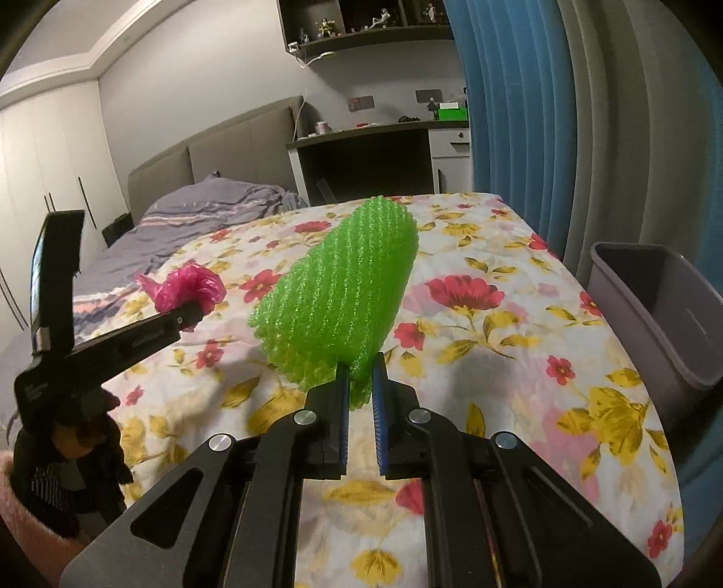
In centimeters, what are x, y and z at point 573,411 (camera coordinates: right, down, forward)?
(16.0, 8.7, 15.0)

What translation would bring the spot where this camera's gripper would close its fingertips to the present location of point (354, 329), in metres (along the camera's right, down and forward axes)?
(-0.003, -0.021, -0.004)

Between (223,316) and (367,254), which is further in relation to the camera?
(223,316)

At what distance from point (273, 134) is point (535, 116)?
4.959ft

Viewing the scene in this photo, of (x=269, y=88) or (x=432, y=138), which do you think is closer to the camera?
(x=432, y=138)

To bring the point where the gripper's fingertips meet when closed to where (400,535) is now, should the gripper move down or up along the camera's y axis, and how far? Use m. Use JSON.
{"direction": "down", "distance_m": 0.102}

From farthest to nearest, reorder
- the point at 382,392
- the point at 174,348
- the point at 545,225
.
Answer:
the point at 545,225 > the point at 174,348 > the point at 382,392

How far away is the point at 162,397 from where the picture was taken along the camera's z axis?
0.745 ft

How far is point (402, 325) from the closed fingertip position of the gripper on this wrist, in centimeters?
14.5

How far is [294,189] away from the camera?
157.4 cm

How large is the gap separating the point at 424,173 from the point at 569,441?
143.0 centimetres

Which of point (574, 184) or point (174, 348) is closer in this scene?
point (174, 348)

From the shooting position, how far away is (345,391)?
3.75 inches

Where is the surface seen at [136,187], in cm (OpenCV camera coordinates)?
(-198.6, -97.2, 176.1)

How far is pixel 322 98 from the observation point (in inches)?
60.77

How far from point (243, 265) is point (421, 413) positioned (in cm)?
44.2

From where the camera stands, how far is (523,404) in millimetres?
171

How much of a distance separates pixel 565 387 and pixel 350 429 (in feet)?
0.563

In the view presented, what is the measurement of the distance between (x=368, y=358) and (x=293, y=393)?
5.04 inches

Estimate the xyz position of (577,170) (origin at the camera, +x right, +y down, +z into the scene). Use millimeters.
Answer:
(420, -242, 374)

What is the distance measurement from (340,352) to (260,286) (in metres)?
0.291

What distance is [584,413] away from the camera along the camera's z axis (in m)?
0.146

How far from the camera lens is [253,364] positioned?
254 mm

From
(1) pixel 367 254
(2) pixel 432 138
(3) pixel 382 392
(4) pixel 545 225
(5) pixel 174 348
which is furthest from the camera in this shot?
(2) pixel 432 138

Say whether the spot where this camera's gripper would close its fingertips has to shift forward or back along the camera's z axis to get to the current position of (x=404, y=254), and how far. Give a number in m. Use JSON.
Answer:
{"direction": "forward", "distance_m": 0.022}

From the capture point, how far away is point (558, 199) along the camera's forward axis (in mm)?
457

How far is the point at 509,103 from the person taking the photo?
0.603m
